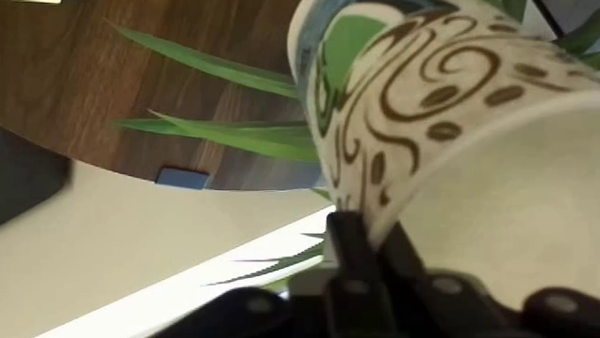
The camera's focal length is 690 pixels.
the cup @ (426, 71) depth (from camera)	17 centimeters
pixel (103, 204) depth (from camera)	138 centimeters
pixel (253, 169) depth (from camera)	70 centimeters
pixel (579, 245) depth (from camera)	20 centimeters
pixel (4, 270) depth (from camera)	138 centimeters
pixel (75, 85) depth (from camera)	57 centimeters
